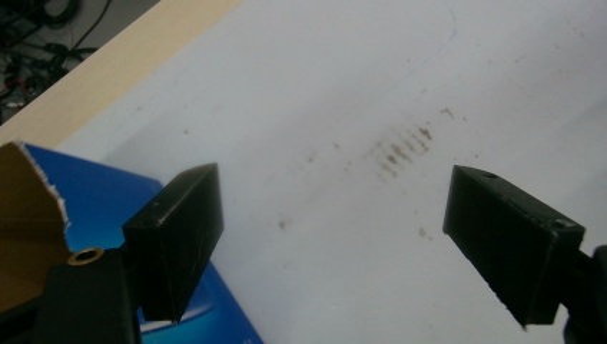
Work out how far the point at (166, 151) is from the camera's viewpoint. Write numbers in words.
Thirty-six centimetres

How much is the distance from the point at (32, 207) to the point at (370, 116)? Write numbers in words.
Thirty-two centimetres

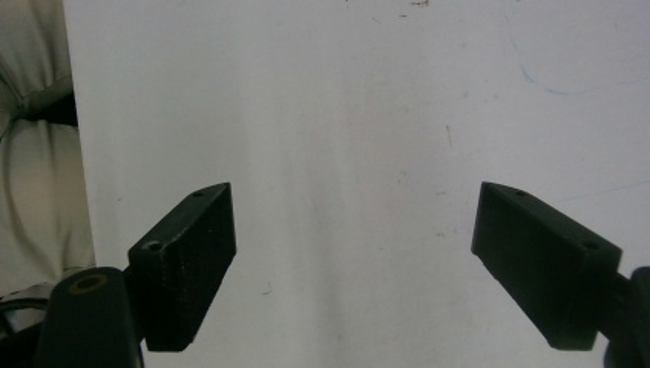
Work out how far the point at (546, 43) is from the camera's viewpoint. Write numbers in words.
Twenty-four centimetres

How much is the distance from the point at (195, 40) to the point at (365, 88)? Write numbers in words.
Twelve centimetres

